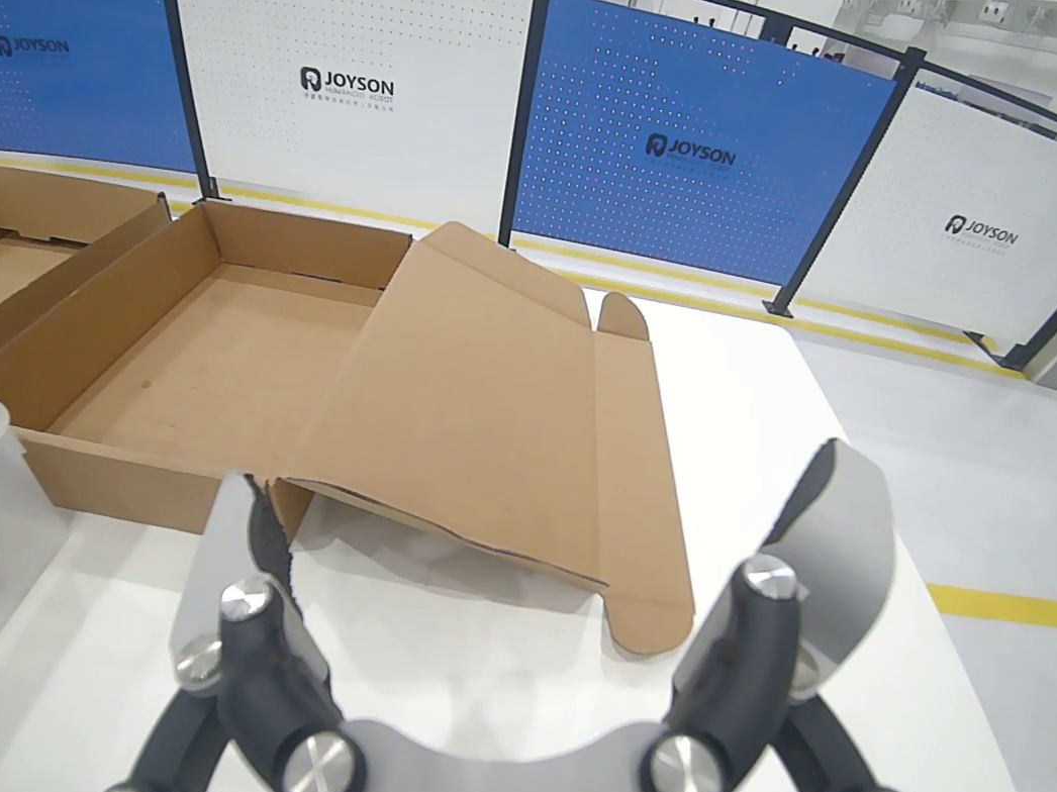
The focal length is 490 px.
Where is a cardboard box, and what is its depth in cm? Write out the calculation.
Pixel: (461, 402)
Edge pixels: (50, 311), (671, 470)
Span in pixels = √((671 − 50)² + (470 − 311)²) = 641 px
Physical span ≈ 48.2 cm
Depth = focal length × physical span ÷ span in pixels = 490 × 48.2 ÷ 641 = 36.8 cm
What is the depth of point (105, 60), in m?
1.948
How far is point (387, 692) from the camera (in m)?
0.255
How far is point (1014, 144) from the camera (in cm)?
184.3
